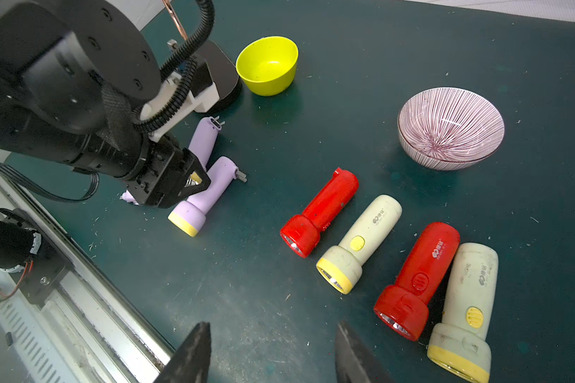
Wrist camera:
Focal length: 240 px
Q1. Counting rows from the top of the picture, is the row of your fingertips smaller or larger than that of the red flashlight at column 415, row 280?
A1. The row number is larger for the fingertips.

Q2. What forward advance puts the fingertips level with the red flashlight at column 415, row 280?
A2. Something like 123 mm.

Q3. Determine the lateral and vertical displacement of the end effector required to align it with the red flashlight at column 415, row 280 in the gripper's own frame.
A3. Go 150 mm right and 90 mm down.

